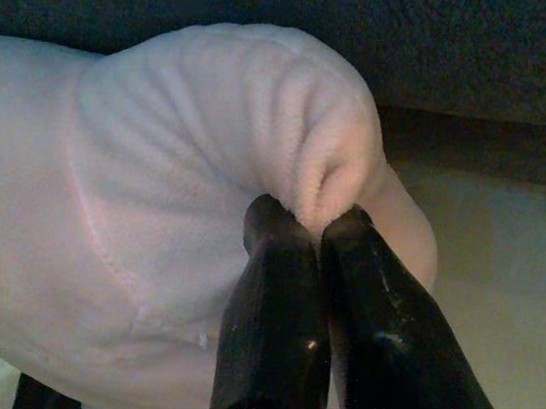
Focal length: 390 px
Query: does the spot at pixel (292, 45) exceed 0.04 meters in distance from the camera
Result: Yes.
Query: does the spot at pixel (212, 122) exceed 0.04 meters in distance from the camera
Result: Yes.
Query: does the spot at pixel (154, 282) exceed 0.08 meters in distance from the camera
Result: Yes.
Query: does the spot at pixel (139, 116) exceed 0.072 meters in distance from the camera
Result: Yes.
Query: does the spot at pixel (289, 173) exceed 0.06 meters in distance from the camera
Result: Yes.
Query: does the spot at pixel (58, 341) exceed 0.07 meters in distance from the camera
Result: Yes.
